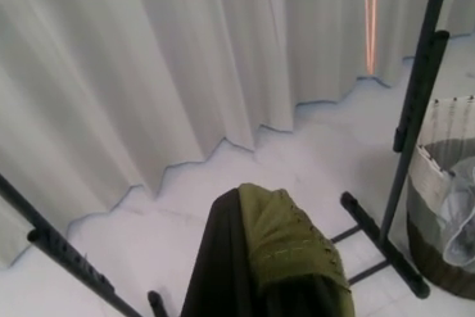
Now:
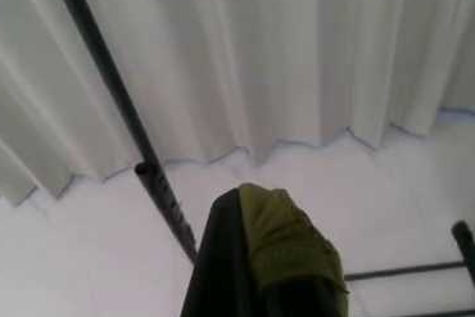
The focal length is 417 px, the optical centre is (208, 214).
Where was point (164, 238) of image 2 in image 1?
[89, 298]
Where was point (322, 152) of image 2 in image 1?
[211, 170]
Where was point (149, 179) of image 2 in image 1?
[45, 243]
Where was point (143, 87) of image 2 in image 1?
[20, 161]
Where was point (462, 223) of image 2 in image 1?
[347, 194]
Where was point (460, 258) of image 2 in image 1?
[355, 224]
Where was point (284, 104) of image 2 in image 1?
[161, 138]
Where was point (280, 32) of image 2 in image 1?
[134, 76]
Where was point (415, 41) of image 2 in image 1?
[253, 53]
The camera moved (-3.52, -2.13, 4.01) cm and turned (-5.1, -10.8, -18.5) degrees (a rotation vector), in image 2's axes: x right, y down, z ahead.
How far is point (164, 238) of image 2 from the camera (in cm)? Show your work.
In image 1: (89, 298)
Lens distortion: small
Corrected for the turn = (89, 298) rotated by (5.1, 10.8, 18.5) degrees = (157, 230)
Shift in y = 230 - 238 = -8 px, too small to triangulate
Estimated depth ≈ 146.1 cm
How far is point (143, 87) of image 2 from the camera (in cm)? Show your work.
In image 1: (20, 161)
Lens distortion: small
Corrected for the turn = (20, 161) rotated by (5.1, 10.8, 18.5) degrees = (135, 85)
Shift in x = 135 - 143 = -8 px, too small to triangulate
Estimated depth ≈ 130.8 cm
